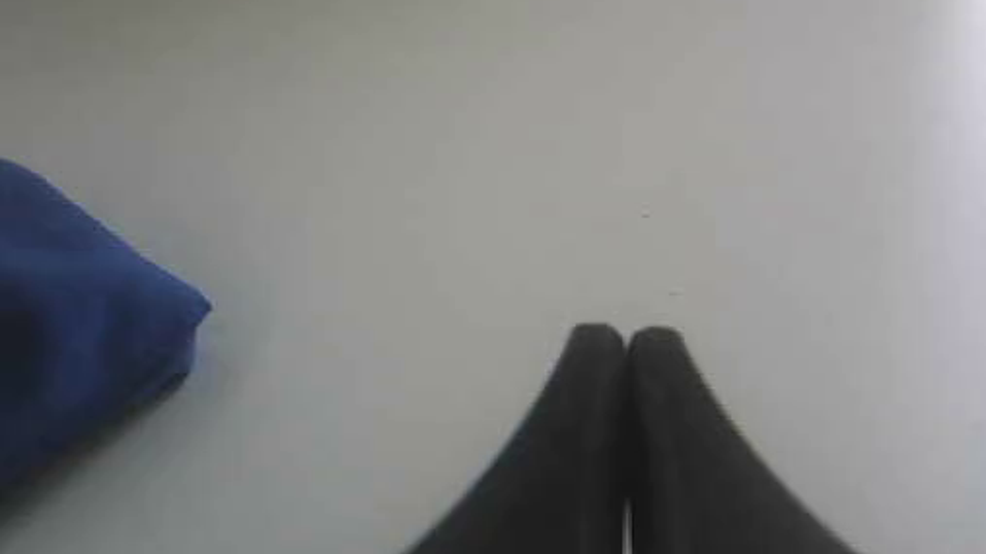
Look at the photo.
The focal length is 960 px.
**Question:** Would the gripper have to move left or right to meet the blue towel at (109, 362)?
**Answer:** Left.

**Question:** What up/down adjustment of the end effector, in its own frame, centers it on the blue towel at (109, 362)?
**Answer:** Down: 10.2 cm.

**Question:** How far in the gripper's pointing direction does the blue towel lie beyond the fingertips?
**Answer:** 17.0 cm.

